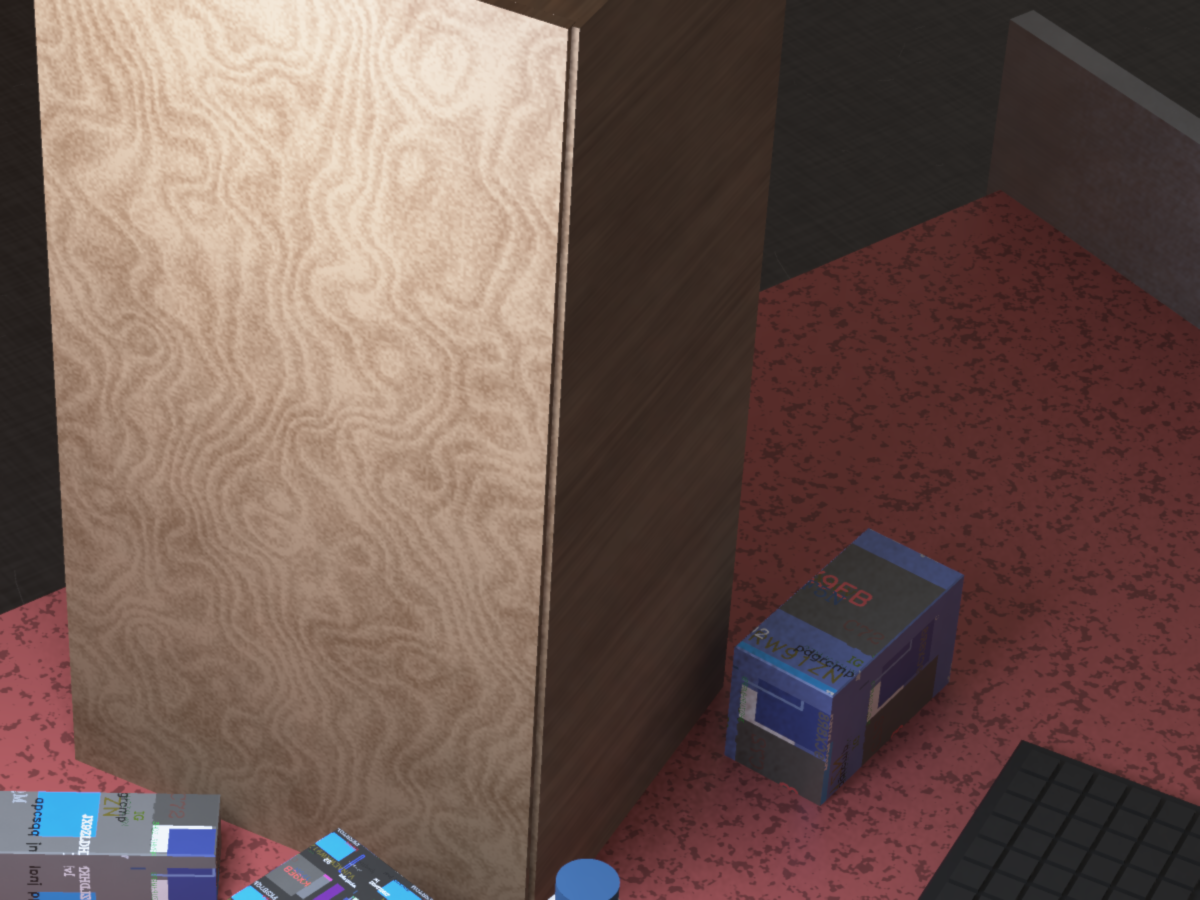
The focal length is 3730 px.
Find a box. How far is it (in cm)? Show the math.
Position in the image: (842, 665)
Endpoints: (740, 762), (944, 566)
Size in the image = sqrt((944 - 740)^2 + (762 - 566)^2) = 283 px
Physical size ≈ 15.1 cm
Depth = focal length * physical size / size in the image = 3730 * 15.1 / 283 = 199.0 cm
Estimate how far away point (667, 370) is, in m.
1.774
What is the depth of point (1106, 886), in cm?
189.9
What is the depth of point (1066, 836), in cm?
192.2
